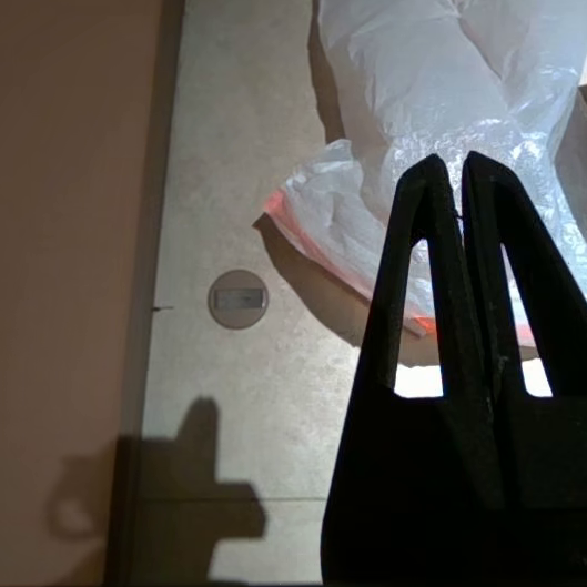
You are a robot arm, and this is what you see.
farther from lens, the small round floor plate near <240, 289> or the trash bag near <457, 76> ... The small round floor plate
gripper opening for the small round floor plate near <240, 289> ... 6.1 centimetres
